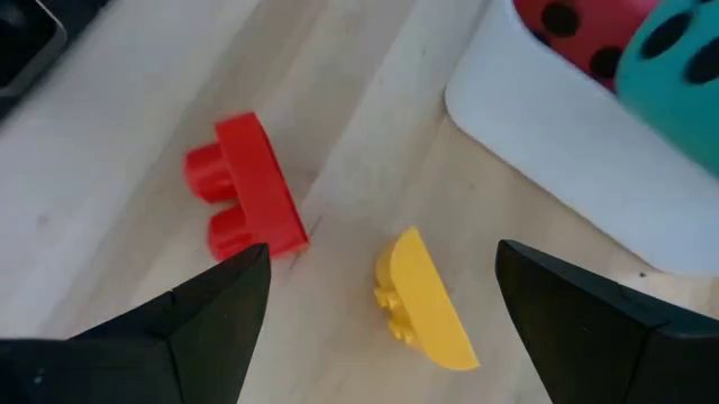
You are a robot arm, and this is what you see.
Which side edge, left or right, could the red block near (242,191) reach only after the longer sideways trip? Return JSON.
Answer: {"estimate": "right"}
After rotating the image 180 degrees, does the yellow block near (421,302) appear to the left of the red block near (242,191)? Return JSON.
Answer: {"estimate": "yes"}
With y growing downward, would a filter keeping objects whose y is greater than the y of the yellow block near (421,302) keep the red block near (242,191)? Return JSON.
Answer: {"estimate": "no"}
